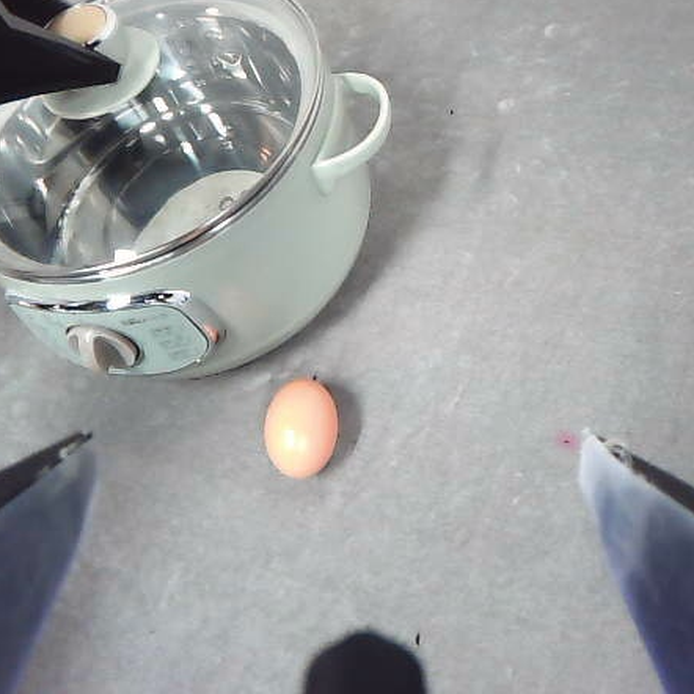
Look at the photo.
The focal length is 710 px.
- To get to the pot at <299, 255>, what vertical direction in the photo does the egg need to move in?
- up
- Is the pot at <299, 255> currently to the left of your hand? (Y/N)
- Y
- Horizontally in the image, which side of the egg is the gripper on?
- right
